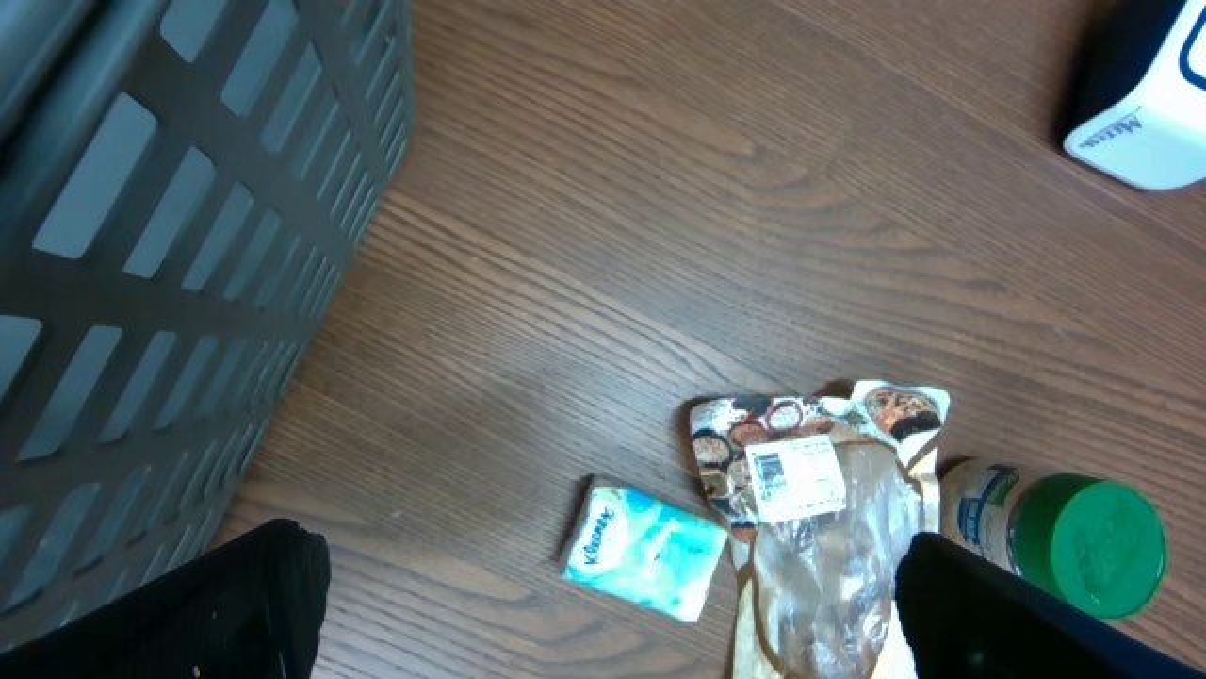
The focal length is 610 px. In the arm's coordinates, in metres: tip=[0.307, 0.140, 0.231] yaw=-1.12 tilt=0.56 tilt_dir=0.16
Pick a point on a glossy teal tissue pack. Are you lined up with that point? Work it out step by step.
Glossy teal tissue pack: at (643, 547)
Where the gripper would land: (523, 439)
Error right in the image ≈ 0.060 m
Error up in the image ≈ -0.053 m
Image right, in the arm's axes = (cos(yaw), sin(yaw)) = (cos(-1.12), sin(-1.12)) = (0.436, -0.900)
Image up, in the arm's axes = (-sin(yaw), cos(yaw)) = (0.900, 0.436)
Move = error right × image right + error up × image up = 0.060 × (0.436, -0.900) + (-0.053) × (0.900, 0.436) = (-0.022, -0.077) m
New position = tip + move = (0.307, 0.140) + (-0.022, -0.077) = (0.285, 0.063) m
Distance to move = √((-0.022)² + (-0.077)²) = 0.080 m
Lined up (within 0.02 m)? 0.080 ≥ 0.02, so no
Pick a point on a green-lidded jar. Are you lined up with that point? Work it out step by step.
Green-lidded jar: at (1065, 527)
Where the gripper would land: (523, 439)
Error right in the image ≈ 0.252 m
Error up in the image ≈ -0.037 m
Image right, in the arm's axes = (cos(yaw), sin(yaw)) = (cos(-1.12), sin(-1.12)) = (0.436, -0.900)
Image up, in the arm's axes = (-sin(yaw), cos(yaw)) = (0.900, 0.436)
Move = error right × image right + error up × image up = 0.252 × (0.436, -0.900) + (-0.037) × (0.900, 0.436) = (0.077, -0.243) m
New position = tip + move = (0.307, 0.140) + (0.077, -0.243) = (0.384, -0.103) m
Distance to move = √(0.077² + (-0.243)²) = 0.255 m
Lined up (within 0.02 m)? 0.255 ≥ 0.02, so no
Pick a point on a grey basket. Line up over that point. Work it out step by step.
Grey basket: at (208, 114)
Where the gripper would land: (523, 439)
Error right in the image ≈ -0.076 m
Error up in the image ≈ 0.081 m
Image right, in the arm's axes = (cos(yaw), sin(yaw)) = (cos(-1.12), sin(-1.12)) = (0.436, -0.900)
Image up, in the arm's axes = (-sin(yaw), cos(yaw)) = (0.900, 0.436)
Move = error right × image right + error up × image up = -0.076 × (0.436, -0.900) + 0.081 × (0.900, 0.436) = (0.040, 0.104) m
New position = tip + move = (0.307, 0.140) + (0.040, 0.104) = (0.347, 0.244) m
Distance to move = √(0.040² + 0.104²) = 0.111 m
Lined up to begin with (within 0.02 m)? 0.111 ≥ 0.02, so no
